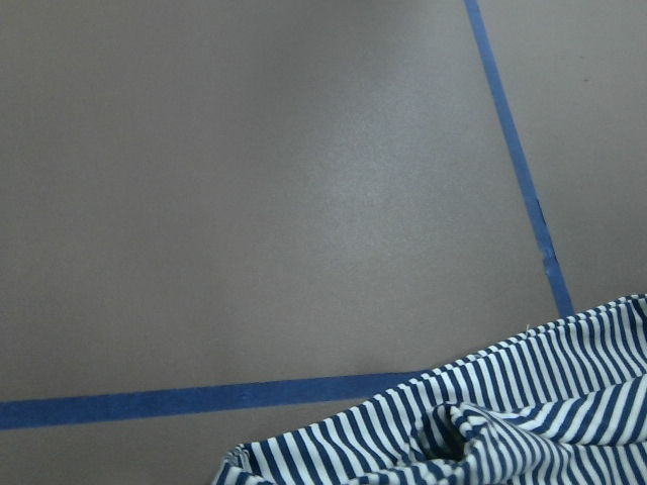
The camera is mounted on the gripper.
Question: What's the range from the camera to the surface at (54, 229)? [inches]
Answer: 8.1 inches

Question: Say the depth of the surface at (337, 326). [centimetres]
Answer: 21.7 centimetres

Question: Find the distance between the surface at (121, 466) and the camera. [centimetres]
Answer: 17.7 centimetres

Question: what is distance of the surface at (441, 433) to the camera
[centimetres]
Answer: 19.4 centimetres

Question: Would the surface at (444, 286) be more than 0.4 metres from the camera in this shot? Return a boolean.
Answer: false

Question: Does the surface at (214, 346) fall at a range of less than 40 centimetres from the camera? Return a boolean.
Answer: true

